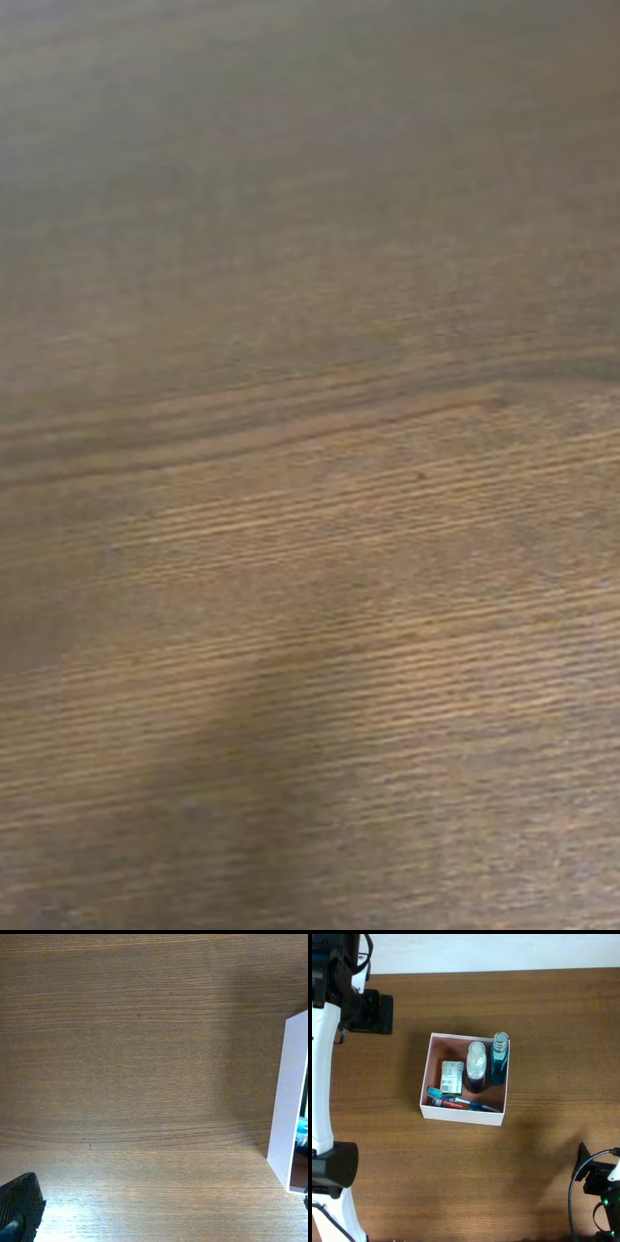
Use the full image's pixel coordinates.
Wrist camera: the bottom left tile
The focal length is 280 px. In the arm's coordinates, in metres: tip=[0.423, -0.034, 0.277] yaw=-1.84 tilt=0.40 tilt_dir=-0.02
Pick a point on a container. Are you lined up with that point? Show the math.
Container: at (285, 1105)
Where the gripper would land: (198, 1099)
Error right in the picture ≈ 0.102 m
Error up in the picture ≈ 0.000 m
Picture right, in the arm's axes = (cos(yaw), sin(yaw)) = (cos(-1.84), sin(-1.84)) = (-0.266, -0.964)
Picture up, in the arm's axes = (-sin(yaw), cos(yaw)) = (0.964, -0.266)
Move = error right × picture right + error up × picture up = 0.102 × (-0.266, -0.964) + 0.000 × (0.964, -0.266) = (-0.027, -0.098) m
New position = tip + move = (0.423, -0.034) + (-0.027, -0.098) = (0.396, -0.132) m
Distance to move = √((-0.027)² + (-0.098)²) = 0.102 m
Lined up (within 0.02 m)? 0.102 ≥ 0.02, so no
